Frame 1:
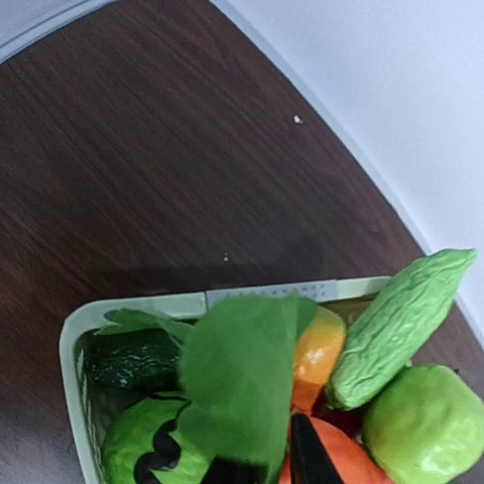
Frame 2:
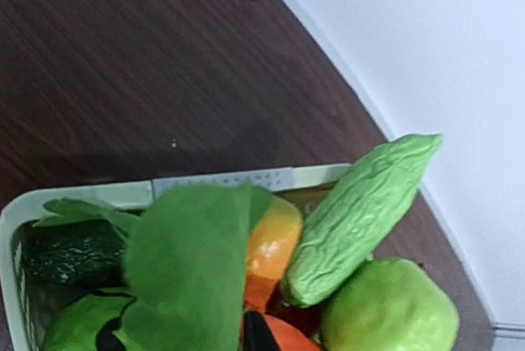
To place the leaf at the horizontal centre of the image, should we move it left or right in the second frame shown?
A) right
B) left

A

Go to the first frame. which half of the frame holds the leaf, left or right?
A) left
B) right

A

